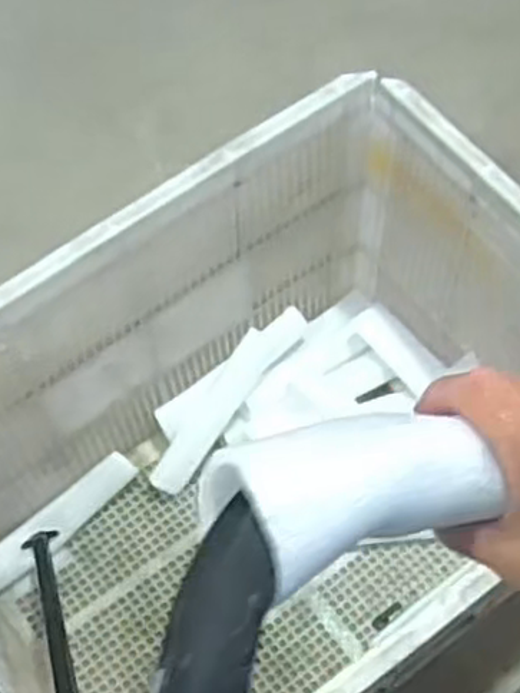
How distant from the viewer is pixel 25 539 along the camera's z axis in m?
1.447

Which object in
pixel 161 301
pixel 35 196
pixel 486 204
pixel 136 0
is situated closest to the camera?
pixel 486 204

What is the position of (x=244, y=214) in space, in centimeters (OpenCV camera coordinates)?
(-2.1, -17.3, 129.9)

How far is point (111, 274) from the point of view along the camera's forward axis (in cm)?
118.8

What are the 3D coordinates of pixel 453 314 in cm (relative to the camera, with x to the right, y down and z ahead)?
(28.3, -4.6, 143.7)

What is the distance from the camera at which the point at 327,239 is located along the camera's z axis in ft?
4.921

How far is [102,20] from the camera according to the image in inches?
82.10

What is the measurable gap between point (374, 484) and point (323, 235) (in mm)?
1169

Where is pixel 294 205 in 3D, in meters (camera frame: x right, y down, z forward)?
(0.048, -0.194, 1.372)

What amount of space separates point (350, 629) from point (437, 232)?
0.577 metres

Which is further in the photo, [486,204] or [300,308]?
[300,308]

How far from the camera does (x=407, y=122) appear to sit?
1.236m

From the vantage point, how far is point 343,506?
1.080ft

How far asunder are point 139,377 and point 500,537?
1069 millimetres

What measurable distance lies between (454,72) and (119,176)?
77.2cm

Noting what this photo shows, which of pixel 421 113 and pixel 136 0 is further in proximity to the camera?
pixel 136 0

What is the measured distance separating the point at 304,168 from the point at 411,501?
3.298 feet

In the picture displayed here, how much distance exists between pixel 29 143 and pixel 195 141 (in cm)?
34.0

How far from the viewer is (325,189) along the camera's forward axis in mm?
1398

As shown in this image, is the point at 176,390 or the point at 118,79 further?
the point at 118,79

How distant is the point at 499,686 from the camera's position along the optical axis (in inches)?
52.24

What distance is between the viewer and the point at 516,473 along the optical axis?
1.217 ft

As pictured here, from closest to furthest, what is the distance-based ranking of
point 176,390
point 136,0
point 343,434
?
1. point 343,434
2. point 176,390
3. point 136,0
